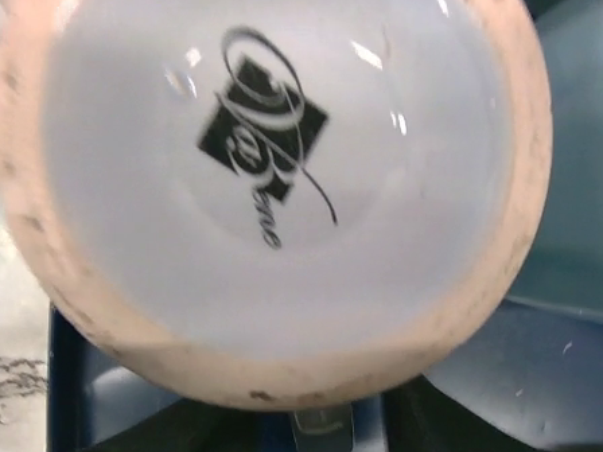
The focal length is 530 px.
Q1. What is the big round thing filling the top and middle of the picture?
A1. The underside of a ceramic piece

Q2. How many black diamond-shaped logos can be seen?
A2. There is one black diamond-shaped logo.

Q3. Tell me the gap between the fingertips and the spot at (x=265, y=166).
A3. 0.082 m.

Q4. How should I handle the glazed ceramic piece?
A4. Grip it gently and avoid dropping it

